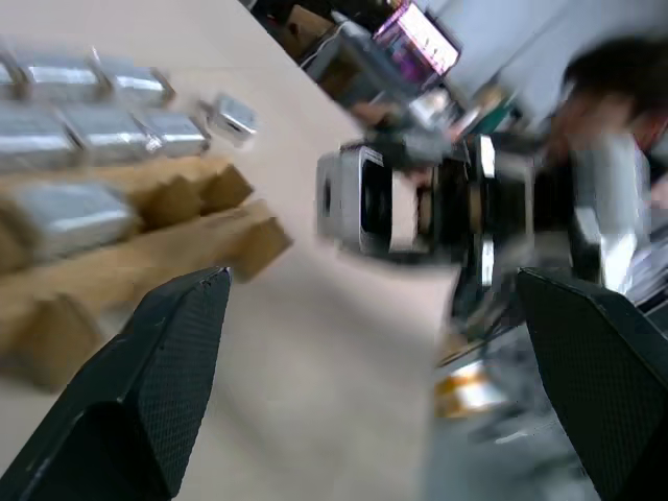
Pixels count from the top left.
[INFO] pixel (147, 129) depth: 23.8cm
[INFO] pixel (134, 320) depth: 6.9cm
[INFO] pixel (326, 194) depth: 19.7cm
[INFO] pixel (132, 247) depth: 18.6cm
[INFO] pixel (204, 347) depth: 8.4cm
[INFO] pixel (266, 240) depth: 27.2cm
